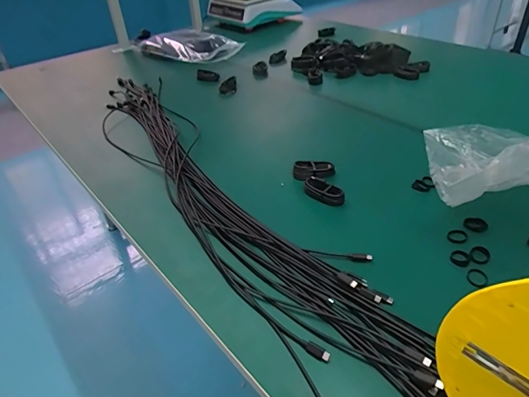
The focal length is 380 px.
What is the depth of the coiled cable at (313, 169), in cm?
70.3
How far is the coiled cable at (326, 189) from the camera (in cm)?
65.3
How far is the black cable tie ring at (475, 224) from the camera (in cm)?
57.5
